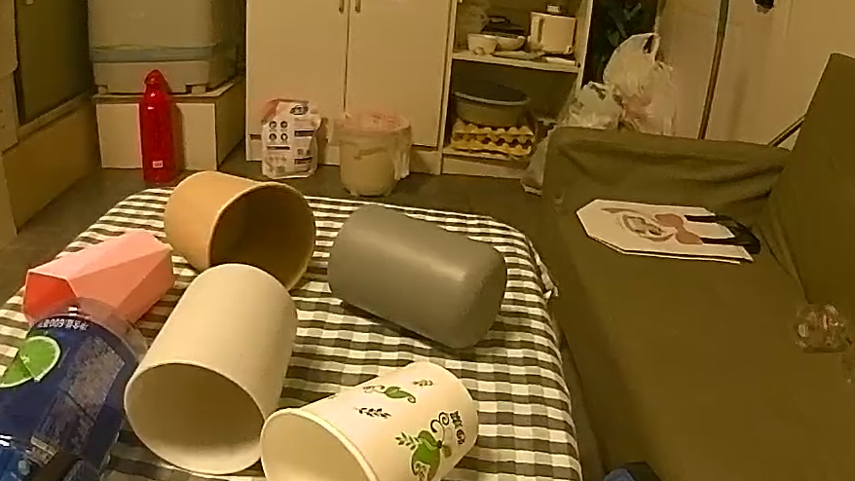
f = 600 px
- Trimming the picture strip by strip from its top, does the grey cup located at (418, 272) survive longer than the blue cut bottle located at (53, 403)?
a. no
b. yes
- a.
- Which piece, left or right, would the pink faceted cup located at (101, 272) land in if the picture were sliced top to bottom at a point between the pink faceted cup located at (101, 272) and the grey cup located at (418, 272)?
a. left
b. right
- a.
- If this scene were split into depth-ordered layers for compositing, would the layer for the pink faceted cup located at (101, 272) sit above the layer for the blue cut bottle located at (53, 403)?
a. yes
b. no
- b.
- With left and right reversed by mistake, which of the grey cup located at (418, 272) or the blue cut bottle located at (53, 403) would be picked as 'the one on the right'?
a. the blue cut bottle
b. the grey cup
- a.
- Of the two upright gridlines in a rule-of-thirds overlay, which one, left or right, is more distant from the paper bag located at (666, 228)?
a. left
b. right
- a.
